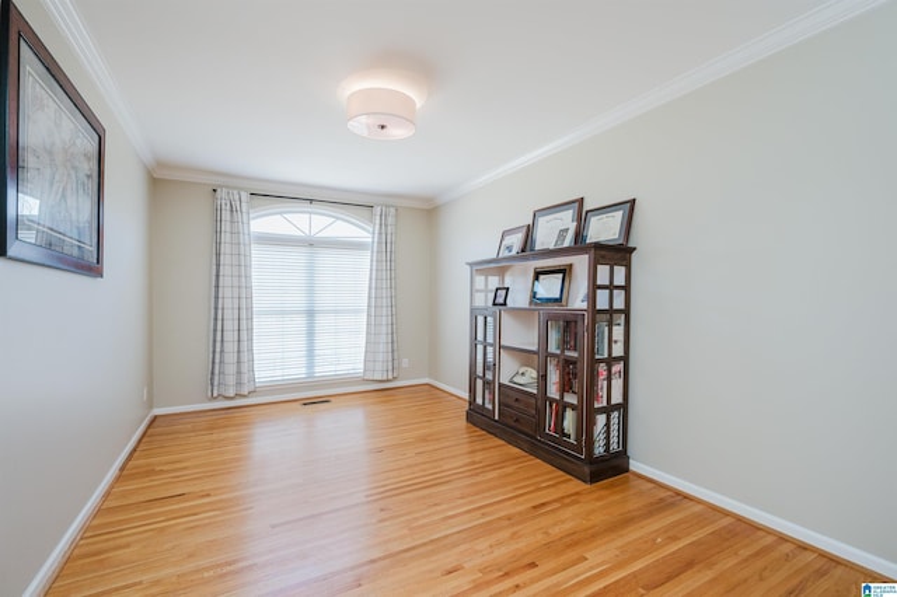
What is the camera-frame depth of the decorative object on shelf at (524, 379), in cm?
355.9
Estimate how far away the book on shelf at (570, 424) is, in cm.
287.8
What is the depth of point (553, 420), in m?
3.021
